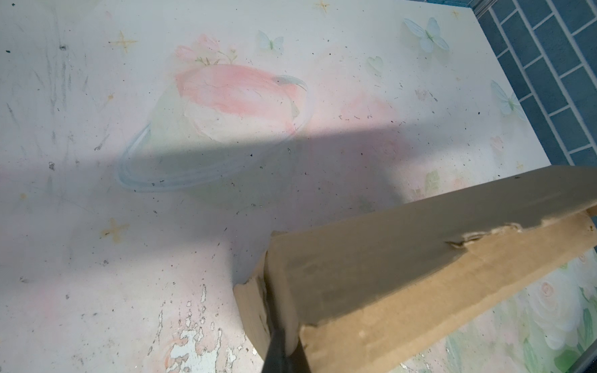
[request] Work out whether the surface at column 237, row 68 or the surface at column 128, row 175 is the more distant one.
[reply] That would be the surface at column 237, row 68.
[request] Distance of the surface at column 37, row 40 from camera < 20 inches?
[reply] yes
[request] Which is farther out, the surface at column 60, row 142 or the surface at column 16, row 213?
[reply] I'd go with the surface at column 60, row 142.
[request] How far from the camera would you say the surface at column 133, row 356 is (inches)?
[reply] I'd estimate 7.3 inches.
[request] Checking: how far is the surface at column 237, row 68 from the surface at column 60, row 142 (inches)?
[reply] Roughly 8.8 inches in a straight line.
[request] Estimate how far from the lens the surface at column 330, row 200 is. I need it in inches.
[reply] Depth: 12.4 inches.
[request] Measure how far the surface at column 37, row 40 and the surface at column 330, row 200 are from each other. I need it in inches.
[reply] Just about 15.0 inches.
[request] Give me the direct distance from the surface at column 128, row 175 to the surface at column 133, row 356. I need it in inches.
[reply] Straight line: 6.6 inches.
